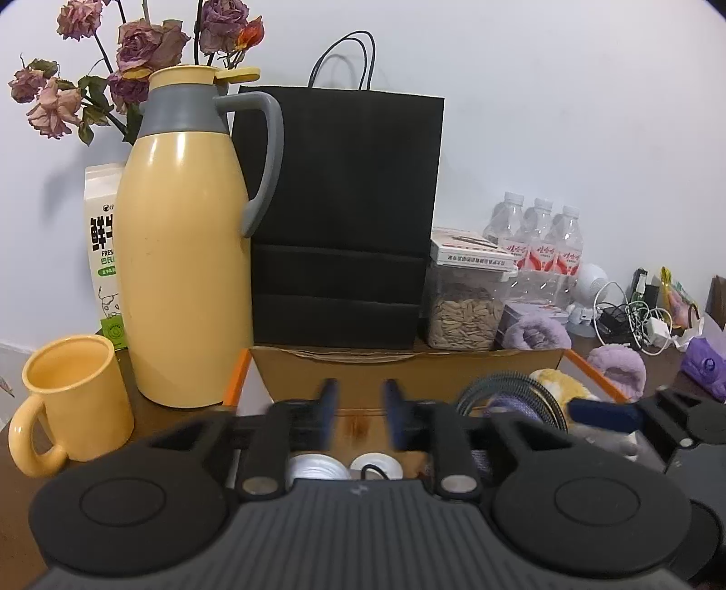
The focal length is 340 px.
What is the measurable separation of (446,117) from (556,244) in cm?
27.4

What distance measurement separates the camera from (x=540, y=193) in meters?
0.502

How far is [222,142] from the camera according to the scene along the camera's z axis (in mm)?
248

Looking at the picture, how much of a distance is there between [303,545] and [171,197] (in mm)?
255

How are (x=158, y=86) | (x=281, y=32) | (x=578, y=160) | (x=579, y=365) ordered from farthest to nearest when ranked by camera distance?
(x=578, y=160) → (x=281, y=32) → (x=579, y=365) → (x=158, y=86)

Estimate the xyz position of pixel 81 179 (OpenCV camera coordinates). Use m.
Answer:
(-0.492, -0.217, 0.413)

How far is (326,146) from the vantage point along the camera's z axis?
1.194 ft

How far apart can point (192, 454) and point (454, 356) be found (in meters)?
0.258

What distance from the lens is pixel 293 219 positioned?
390 mm

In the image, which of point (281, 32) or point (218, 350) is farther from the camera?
point (281, 32)

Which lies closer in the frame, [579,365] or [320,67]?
[579,365]

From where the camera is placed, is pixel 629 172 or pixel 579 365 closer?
pixel 579 365

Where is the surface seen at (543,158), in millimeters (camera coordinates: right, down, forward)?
(311, -246, 478)

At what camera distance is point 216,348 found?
0.919 feet

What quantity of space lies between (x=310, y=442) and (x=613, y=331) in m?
0.671

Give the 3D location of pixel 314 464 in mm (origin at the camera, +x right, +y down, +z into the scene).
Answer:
(-23, 82, 157)

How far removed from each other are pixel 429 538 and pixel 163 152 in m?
0.289

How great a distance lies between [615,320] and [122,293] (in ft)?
2.503

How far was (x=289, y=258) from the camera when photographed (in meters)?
0.400

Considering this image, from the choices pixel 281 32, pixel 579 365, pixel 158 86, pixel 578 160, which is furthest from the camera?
pixel 578 160

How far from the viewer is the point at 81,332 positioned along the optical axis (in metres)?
0.510

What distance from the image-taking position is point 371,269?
40.9cm

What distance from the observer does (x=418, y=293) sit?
422mm
